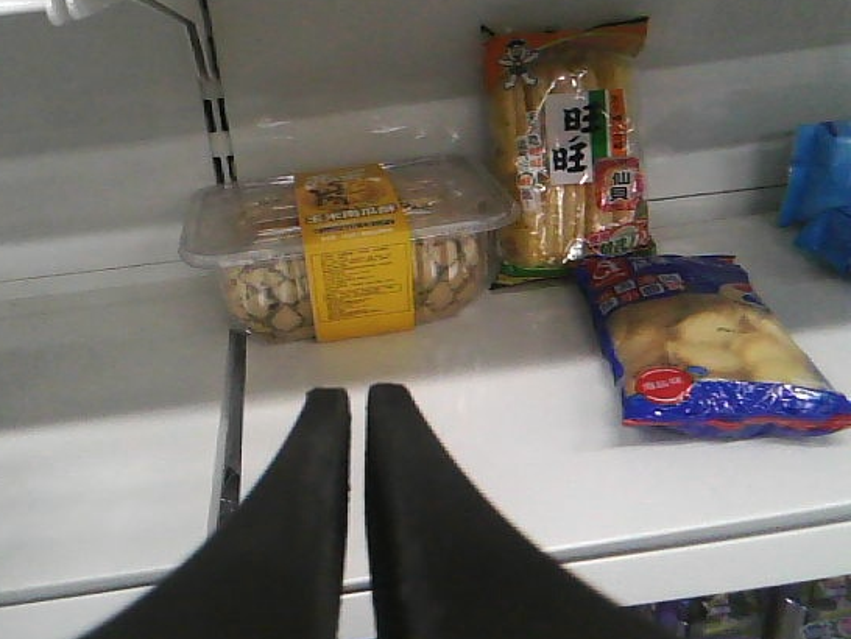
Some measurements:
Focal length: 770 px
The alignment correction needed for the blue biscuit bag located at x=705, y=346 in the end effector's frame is 8 inches right and 6 inches down.
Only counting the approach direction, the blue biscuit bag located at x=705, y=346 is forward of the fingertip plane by 12 inches.
